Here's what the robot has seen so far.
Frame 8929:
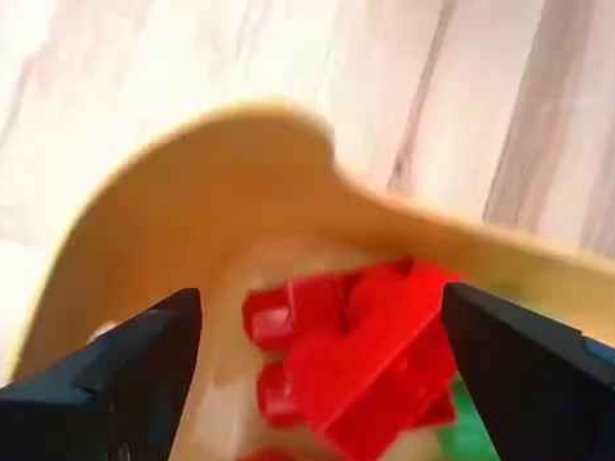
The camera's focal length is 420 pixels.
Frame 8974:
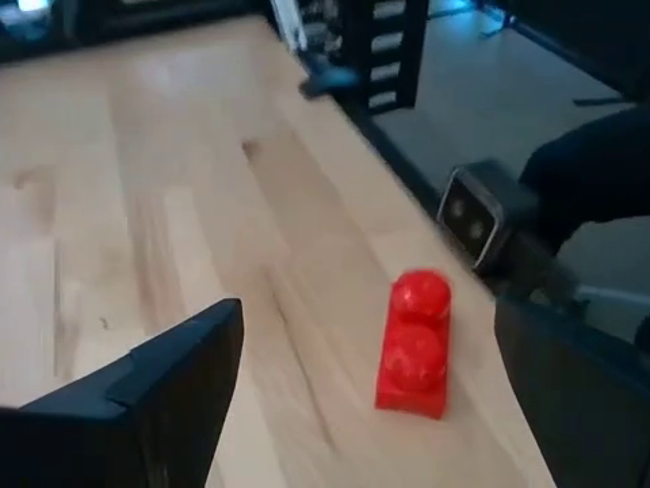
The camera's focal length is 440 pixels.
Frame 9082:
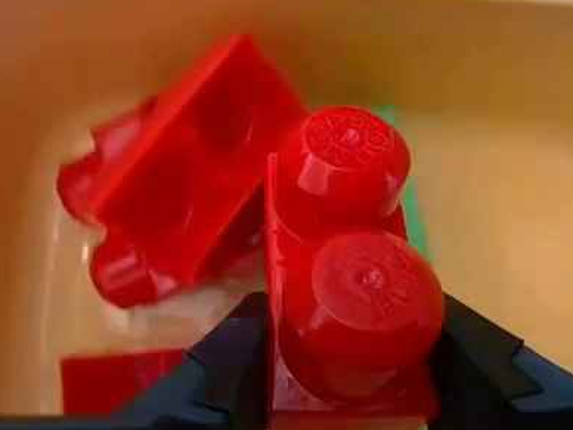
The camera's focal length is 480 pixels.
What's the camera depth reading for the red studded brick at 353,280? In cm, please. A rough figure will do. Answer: Around 7 centimeters
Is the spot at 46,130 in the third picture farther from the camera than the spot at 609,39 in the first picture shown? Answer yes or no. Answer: No
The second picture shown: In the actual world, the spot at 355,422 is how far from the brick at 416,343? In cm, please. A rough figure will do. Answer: Around 5 centimeters
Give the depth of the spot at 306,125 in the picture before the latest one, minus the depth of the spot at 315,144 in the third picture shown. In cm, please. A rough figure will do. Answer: 27 centimeters
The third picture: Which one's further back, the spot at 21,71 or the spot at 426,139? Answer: The spot at 426,139
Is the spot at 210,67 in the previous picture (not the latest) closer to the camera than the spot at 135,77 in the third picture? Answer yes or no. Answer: No
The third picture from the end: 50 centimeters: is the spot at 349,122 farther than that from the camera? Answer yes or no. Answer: No
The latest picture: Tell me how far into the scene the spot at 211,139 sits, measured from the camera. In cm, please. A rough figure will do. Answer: Around 14 centimeters
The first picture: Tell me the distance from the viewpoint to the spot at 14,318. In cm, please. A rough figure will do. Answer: Around 19 centimeters
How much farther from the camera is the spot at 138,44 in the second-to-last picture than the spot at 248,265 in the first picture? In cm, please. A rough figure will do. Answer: 30 centimeters
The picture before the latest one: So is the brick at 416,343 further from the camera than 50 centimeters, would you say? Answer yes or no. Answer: No
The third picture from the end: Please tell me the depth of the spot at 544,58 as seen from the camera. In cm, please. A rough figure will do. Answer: Around 21 centimeters
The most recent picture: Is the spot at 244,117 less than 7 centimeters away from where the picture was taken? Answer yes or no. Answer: No
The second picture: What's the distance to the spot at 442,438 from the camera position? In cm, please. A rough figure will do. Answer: Around 19 centimeters
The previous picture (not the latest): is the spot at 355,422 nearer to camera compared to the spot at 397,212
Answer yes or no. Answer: Yes
